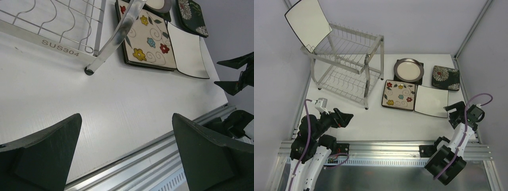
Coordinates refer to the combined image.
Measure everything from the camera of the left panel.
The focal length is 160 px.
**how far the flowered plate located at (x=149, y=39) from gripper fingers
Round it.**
Roughly 0.41 meters.

